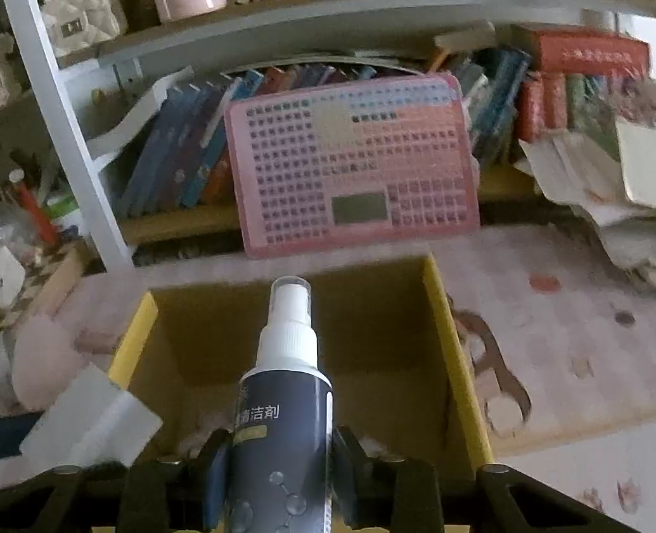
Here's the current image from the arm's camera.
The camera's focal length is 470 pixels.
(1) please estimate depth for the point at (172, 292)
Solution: ~382 mm.
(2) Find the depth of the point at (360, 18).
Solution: ~704 mm.
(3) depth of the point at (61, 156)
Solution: ~580 mm.
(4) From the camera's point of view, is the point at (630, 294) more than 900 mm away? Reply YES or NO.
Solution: NO.
